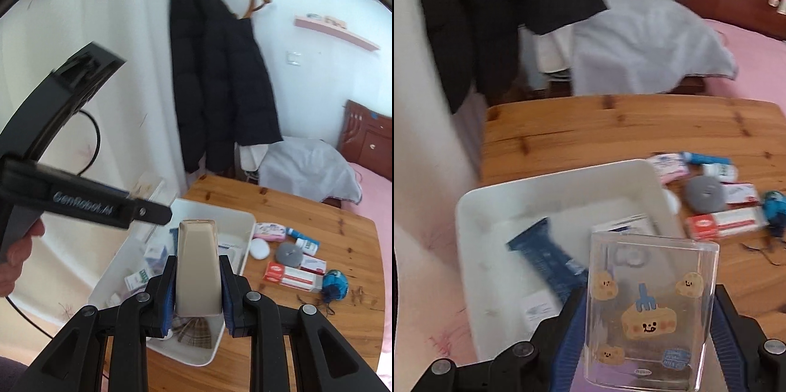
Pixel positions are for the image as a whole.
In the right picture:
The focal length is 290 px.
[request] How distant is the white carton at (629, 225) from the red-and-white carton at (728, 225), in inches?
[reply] 5.8 inches
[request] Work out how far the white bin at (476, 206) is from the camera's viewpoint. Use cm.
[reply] 33.5 centimetres
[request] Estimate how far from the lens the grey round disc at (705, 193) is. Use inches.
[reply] 15.6 inches
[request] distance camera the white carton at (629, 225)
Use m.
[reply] 0.361 metres
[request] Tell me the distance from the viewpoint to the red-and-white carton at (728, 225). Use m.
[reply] 0.378 metres
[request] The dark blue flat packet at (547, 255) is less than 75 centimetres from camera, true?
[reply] yes
